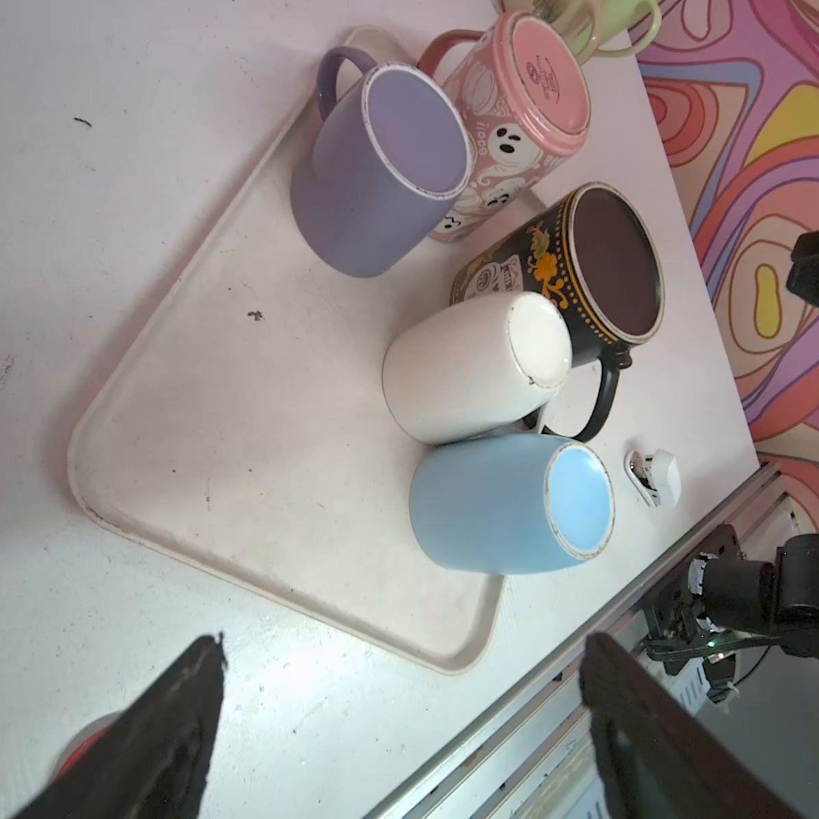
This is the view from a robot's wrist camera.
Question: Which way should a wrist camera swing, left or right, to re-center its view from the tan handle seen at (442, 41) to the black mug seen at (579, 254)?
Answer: right

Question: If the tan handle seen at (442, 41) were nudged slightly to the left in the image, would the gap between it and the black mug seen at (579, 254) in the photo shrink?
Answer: no

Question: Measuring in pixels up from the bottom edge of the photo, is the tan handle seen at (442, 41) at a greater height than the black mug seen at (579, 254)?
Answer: yes

